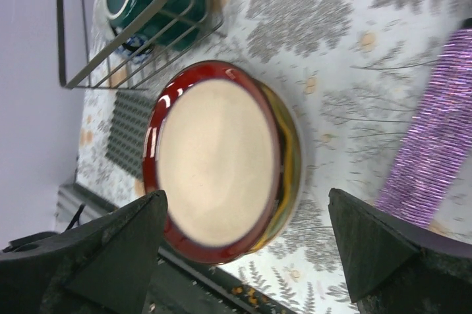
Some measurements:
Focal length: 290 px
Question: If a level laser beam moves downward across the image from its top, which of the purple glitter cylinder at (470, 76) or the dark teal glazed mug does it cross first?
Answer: the dark teal glazed mug

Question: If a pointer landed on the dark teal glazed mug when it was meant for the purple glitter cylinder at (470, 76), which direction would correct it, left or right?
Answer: right

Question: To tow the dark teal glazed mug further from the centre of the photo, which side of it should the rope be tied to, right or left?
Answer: left

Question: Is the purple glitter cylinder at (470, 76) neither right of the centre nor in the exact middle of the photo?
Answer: no

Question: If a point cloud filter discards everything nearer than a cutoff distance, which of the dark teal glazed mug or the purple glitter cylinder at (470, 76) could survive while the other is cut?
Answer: the dark teal glazed mug

